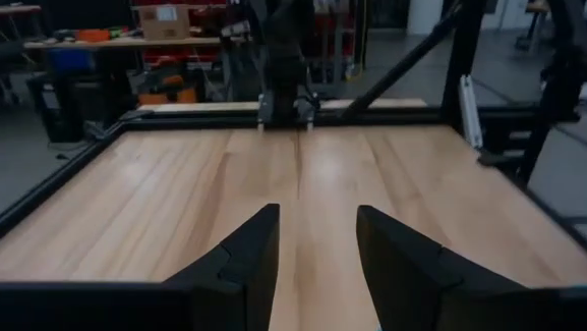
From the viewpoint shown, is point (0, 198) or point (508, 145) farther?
point (0, 198)

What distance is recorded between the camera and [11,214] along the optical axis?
447 millimetres

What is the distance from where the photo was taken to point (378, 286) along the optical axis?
8.7cm

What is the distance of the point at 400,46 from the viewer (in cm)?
494.0

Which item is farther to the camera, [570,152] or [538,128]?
[570,152]

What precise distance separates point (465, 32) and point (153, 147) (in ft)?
2.157

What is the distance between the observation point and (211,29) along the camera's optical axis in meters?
2.718

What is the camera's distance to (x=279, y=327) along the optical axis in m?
0.307

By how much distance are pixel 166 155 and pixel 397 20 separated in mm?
5206

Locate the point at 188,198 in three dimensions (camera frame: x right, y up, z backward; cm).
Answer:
(-16.0, -5.0, -50.1)

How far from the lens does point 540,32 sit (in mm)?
4676

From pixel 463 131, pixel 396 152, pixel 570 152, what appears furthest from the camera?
pixel 570 152

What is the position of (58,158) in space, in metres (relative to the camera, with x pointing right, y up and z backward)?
(-1.810, 0.055, -2.509)

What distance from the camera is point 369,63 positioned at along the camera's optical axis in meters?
4.186

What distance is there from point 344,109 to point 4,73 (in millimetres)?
4014

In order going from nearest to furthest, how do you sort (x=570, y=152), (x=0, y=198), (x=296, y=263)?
1. (x=296, y=263)
2. (x=0, y=198)
3. (x=570, y=152)

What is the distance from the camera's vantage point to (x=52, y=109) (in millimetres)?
2698

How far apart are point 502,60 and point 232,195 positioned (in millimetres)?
5200

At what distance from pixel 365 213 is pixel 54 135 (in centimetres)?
338.6

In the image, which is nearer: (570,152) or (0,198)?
(0,198)

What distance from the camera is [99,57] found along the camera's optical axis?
283.8cm

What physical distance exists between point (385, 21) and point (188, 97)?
3643 mm

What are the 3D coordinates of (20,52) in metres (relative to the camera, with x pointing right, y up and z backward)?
(-2.602, 1.077, -3.106)
